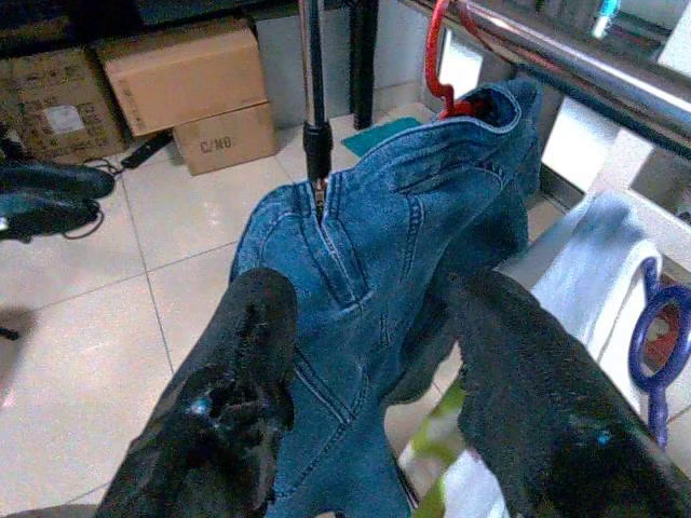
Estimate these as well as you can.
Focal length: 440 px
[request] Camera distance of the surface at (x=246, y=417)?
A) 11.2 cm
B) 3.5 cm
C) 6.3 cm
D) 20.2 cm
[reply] C)
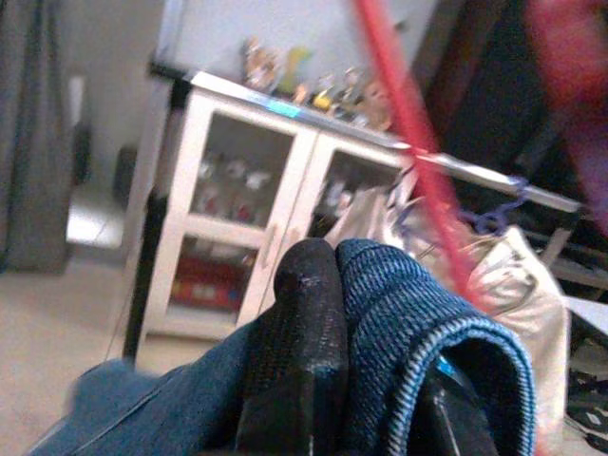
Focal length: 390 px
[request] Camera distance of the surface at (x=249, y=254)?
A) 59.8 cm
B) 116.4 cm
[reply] B)
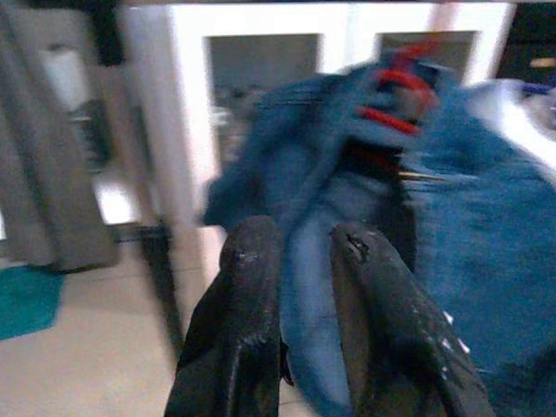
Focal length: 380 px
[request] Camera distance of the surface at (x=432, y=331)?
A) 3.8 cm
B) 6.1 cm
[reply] B)
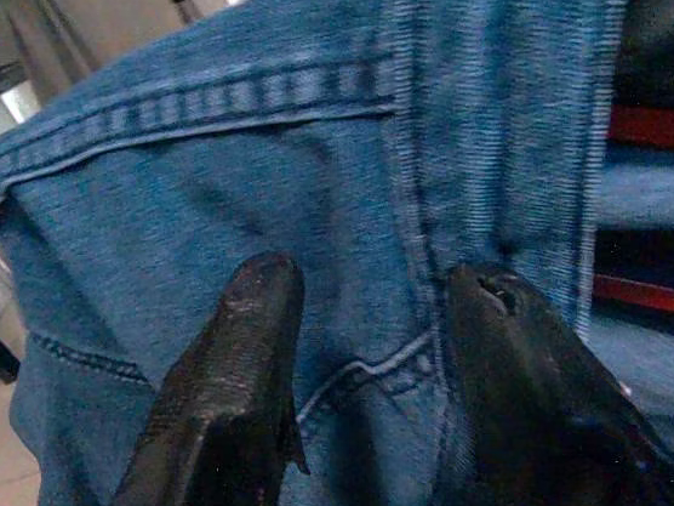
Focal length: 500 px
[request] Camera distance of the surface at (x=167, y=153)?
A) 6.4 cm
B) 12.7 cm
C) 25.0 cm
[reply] B)
